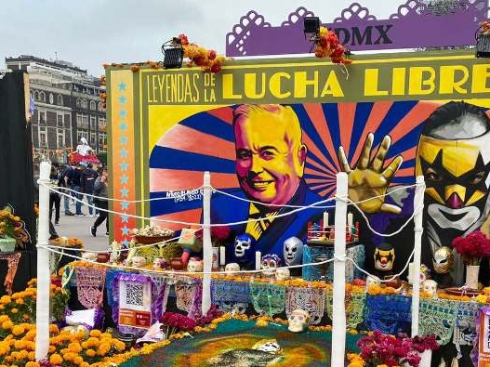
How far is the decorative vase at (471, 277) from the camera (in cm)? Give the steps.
Opposite edges: (472, 264), (472, 289)
True size: about 26.0 cm
Size in pixels = 289 - 264 = 25 px
Focal length: about 590 px
Distance = focal length * true size / size in pixels = 590 * 26.0 / 25 = 613.6 cm
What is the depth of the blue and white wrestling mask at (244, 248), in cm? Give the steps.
Opposite edges: (244, 233), (244, 259)
True size: about 33.6 cm
Size in pixels = 259 - 233 = 26 px
Distance = focal length * true size / size in pixels = 590 * 33.6 / 26 = 762.5 cm
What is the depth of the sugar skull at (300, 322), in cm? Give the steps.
Opposite edges: (299, 308), (299, 332)
True size: about 26.0 cm
Size in pixels = 332 - 308 = 24 px
Distance = focal length * true size / size in pixels = 590 * 26.0 / 24 = 639.2 cm
